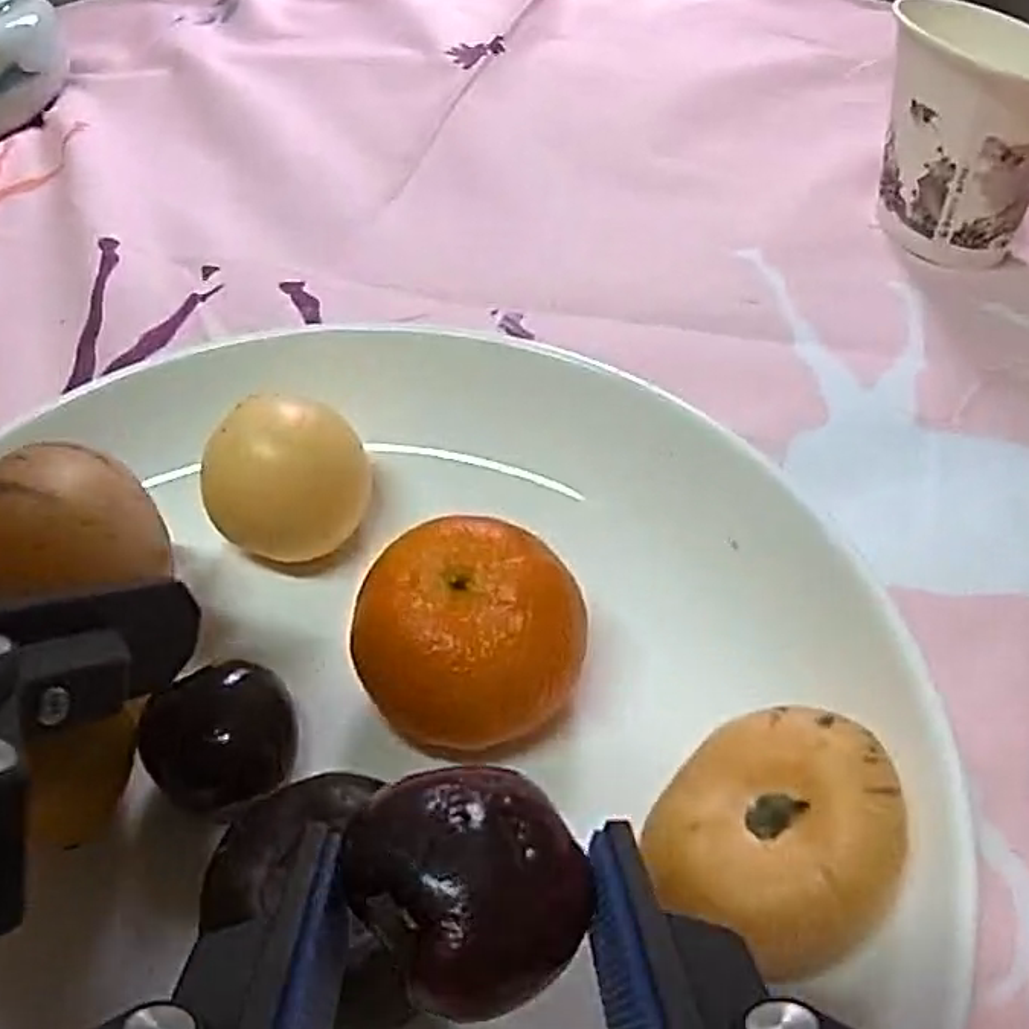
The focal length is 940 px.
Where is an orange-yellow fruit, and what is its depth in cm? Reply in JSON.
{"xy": [465, 619], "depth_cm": 16.8}
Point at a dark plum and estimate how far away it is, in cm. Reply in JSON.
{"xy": [220, 737], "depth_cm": 17.1}
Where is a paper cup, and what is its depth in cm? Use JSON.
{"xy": [990, 90], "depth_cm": 22.2}
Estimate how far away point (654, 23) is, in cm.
41.1
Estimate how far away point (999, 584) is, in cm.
19.9
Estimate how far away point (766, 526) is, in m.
0.187
